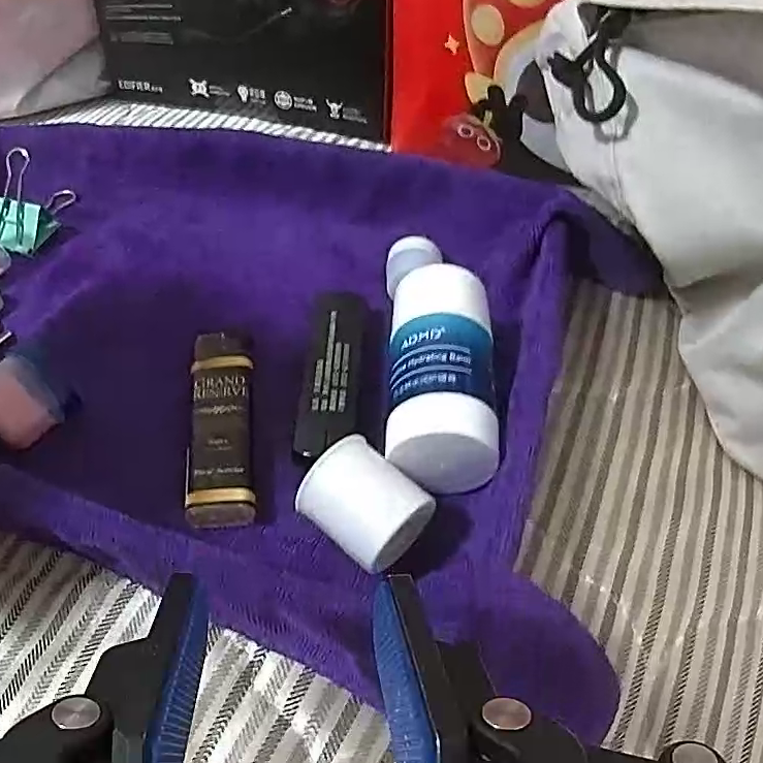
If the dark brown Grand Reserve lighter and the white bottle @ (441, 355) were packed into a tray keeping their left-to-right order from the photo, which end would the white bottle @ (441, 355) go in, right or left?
right
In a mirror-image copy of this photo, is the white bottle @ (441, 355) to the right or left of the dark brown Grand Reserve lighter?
left
